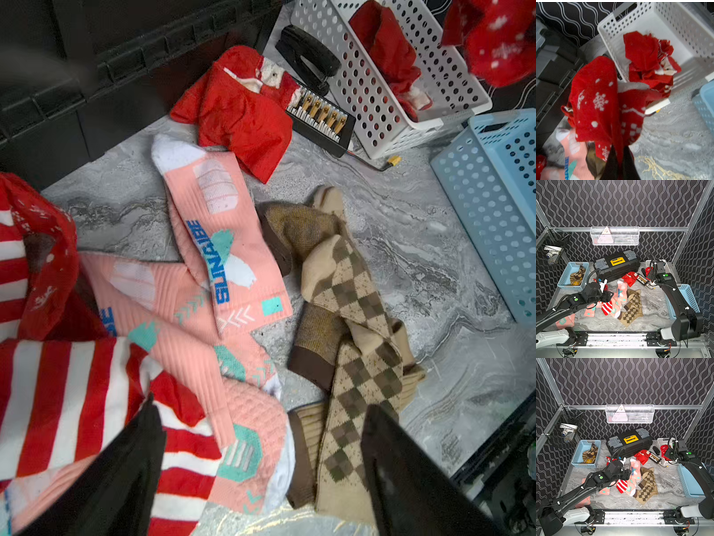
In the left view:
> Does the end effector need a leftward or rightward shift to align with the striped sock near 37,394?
left
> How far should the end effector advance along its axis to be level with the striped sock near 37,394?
about 0.064 m
